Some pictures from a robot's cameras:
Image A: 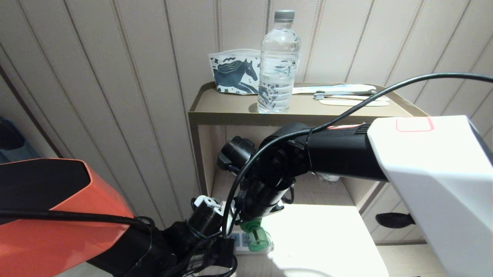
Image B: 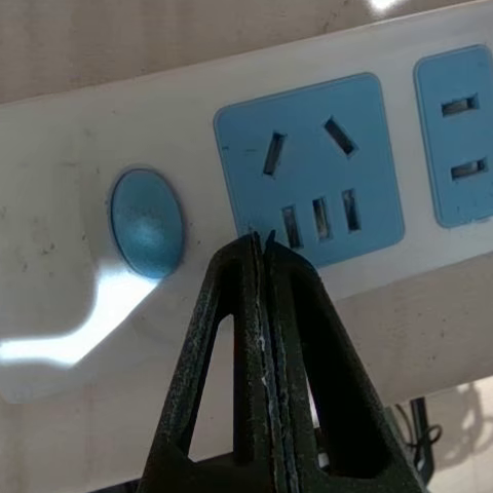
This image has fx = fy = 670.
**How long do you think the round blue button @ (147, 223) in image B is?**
Approx. 0.020 m.

